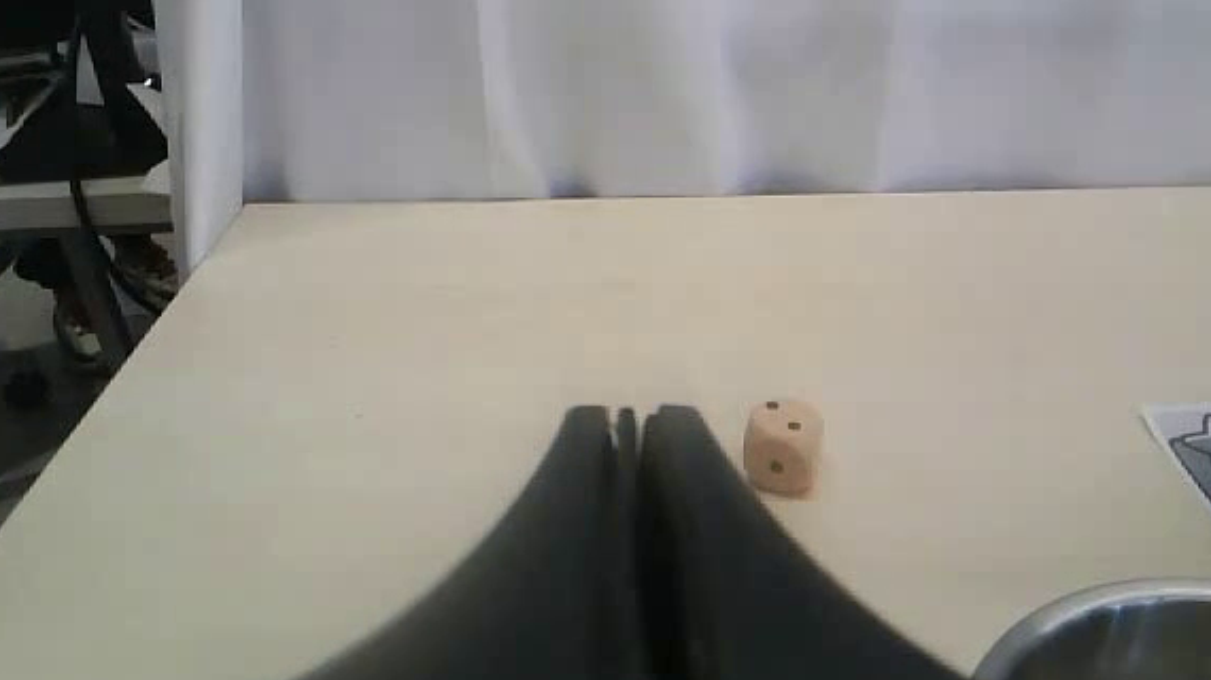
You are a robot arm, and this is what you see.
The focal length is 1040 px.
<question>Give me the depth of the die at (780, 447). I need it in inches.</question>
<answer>16.7 inches</answer>
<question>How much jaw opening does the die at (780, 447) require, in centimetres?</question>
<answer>3.1 centimetres</answer>
